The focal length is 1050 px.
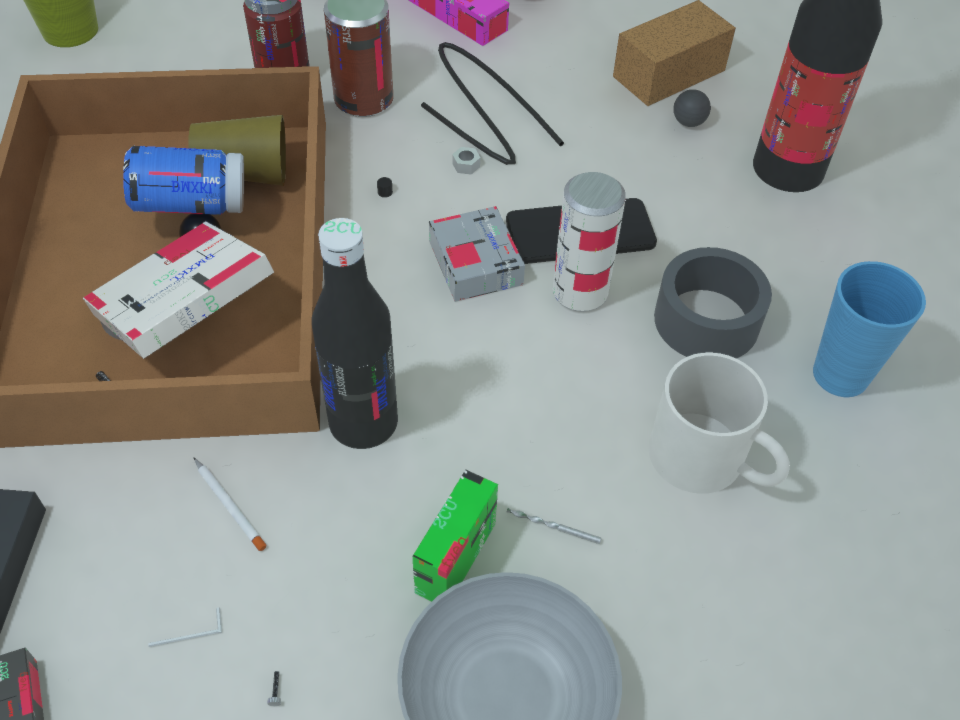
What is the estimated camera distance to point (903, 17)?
1279 mm

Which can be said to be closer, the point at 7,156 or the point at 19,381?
the point at 19,381

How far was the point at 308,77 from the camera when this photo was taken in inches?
42.53

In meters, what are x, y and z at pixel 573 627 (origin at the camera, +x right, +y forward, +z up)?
(0.069, 0.774, -0.197)

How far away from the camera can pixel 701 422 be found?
0.910 m

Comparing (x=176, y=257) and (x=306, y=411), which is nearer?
(x=306, y=411)

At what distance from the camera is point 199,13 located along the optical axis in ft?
4.117

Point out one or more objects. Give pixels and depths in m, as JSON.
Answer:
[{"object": "box", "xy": [673, 52], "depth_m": 1.132}]

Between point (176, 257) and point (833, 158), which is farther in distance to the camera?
point (833, 158)

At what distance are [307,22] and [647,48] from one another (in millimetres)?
408

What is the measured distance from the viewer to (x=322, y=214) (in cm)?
103.8

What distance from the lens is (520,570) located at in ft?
2.713

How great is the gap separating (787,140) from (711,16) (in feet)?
0.703

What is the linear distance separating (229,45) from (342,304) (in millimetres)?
594

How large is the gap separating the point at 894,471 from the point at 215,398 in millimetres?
570

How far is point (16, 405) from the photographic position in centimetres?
83.9

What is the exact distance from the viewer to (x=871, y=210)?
107.7cm

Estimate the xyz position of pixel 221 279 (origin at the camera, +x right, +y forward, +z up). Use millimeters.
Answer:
(-217, 881, 68)
